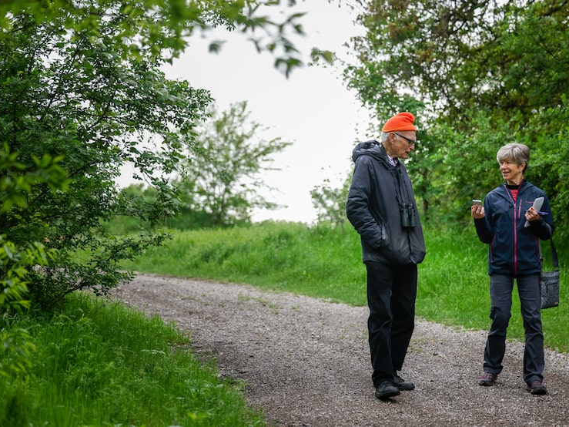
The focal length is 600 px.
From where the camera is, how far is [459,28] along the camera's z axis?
14.7 m

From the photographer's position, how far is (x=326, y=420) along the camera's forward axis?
15.1ft

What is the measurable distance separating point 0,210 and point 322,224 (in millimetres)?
12922

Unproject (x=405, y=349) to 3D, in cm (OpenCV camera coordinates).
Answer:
(110, 124, 552)

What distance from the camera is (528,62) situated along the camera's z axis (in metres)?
11.5

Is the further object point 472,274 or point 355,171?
point 472,274

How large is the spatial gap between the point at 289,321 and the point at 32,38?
5186 mm

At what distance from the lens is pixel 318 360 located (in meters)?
6.54

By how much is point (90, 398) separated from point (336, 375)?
2470 mm

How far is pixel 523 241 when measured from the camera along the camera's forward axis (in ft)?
18.1

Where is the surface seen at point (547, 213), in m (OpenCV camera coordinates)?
(2.42, 0.00, 5.56)

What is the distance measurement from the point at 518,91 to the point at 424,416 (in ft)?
34.4

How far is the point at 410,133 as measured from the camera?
5325mm

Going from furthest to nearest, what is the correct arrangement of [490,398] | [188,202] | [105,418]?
1. [188,202]
2. [490,398]
3. [105,418]

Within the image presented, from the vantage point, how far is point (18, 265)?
3.80 metres

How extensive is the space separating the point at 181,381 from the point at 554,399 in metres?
3.19

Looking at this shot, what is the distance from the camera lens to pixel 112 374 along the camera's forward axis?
4.73 m

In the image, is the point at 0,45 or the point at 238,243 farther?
the point at 238,243

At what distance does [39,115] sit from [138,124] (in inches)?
36.8

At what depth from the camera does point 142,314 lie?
7.90 meters

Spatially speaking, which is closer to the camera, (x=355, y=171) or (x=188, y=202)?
(x=355, y=171)

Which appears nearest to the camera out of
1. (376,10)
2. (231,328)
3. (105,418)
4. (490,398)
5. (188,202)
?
(105,418)

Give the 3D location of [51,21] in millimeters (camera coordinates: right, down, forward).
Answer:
(-1998, -1645, 5186)
